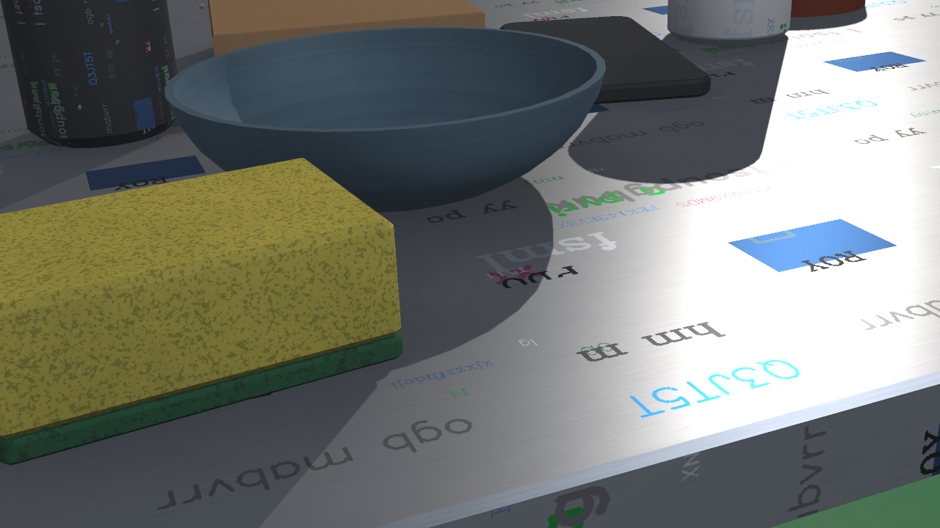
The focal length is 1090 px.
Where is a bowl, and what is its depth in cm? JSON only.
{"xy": [393, 96], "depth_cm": 44.5}
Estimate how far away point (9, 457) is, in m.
0.231
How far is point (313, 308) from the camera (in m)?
0.253
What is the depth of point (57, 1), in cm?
42.2
